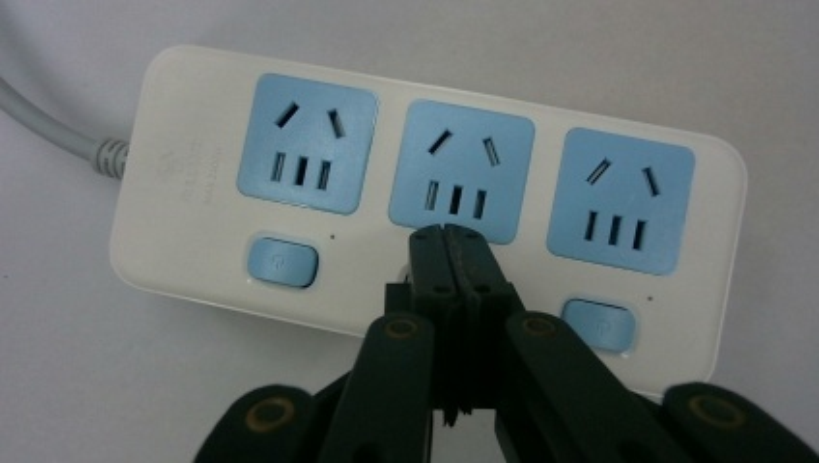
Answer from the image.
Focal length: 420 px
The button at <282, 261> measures 1 centimeter across.
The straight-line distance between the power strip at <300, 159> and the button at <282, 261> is 3 centimeters.
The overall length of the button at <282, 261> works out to 2 centimeters.
